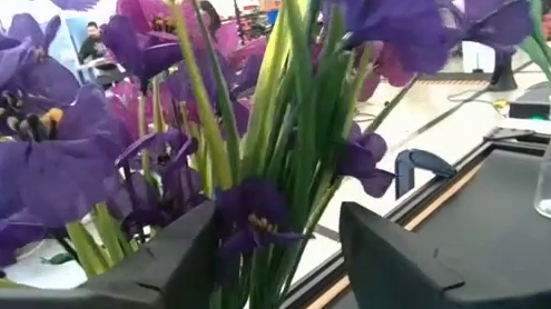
Tell me how far into the scene the spot at (471, 196) sits, measured from the camera. Reply in plain English.
Close to 54 cm.
Tell me how far into the scene the spot at (318, 100) sits, measured from the camera. Reply in plain English.
Close to 10 cm.
Tell me how far into the scene the spot at (521, 125) sits, measured from the camera. Reply in plain English.
Close to 70 cm.
Tell me how far into the scene the spot at (88, 139) sits, measured from the camera. Reply in plain English.
Close to 9 cm.
Tell me how far into the scene the spot at (543, 198) sits, measured from the camera. Reply in plain English.
Close to 47 cm.
Tell me how far into the scene the spot at (476, 223) sits, measured from the camera. Reply in plain English.
Close to 48 cm.
Can you tell how far the spot at (192, 120) is from the camera? Reply in plain English.
Close to 11 cm.
Taking depth into account, what's the distance between the spot at (318, 100) and the spot at (476, 223)? Reply in plain English.
Around 46 cm, point to point.
